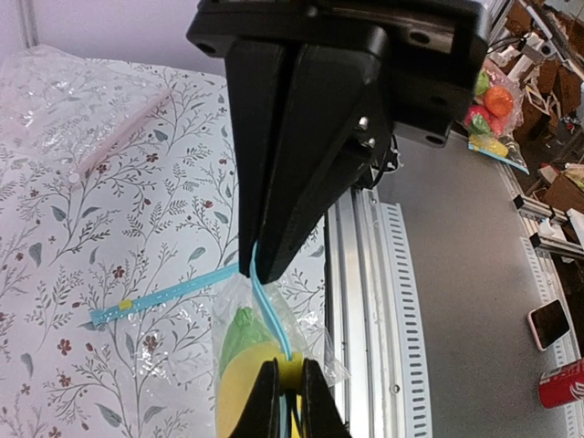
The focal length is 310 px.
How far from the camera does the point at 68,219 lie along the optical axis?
322 millimetres

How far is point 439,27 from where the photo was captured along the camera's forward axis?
0.067 metres

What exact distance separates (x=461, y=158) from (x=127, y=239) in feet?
2.275

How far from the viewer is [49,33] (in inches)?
20.05

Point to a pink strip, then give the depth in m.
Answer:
(119, 137), 0.415 m

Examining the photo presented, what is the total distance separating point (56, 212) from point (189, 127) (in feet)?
0.799

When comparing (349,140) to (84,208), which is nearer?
(349,140)

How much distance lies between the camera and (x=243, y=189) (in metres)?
0.097

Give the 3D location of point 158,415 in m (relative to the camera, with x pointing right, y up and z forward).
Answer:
(-0.124, -0.191, 0.235)

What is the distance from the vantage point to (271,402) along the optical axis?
0.223 ft

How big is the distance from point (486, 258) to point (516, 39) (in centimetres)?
49.7

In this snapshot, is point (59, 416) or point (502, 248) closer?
point (59, 416)

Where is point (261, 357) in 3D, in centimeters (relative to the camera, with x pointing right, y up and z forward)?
(-1.1, -5.8, 11.8)

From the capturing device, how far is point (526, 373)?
35.2 centimetres

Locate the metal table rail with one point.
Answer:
[374,302]

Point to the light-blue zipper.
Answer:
[275,319]

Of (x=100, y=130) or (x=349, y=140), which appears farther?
(x=100, y=130)

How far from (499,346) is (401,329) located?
0.623 feet

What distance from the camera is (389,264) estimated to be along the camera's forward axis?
41.2cm

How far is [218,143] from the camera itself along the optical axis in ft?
1.515
